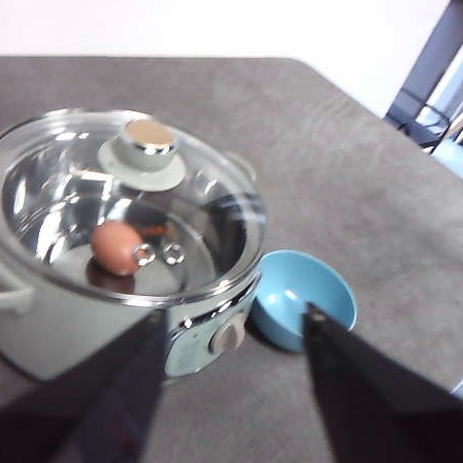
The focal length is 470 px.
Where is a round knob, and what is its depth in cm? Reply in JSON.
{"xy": [230, 336], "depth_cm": 37.7}
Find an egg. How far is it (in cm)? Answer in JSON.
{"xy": [116, 239], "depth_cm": 41.9}
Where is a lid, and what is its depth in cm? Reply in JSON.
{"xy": [69, 171], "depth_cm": 43.0}
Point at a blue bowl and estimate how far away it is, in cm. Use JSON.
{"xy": [296, 277], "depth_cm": 53.9}
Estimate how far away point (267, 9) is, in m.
1.04
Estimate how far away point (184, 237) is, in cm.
51.1
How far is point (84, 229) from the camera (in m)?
0.47
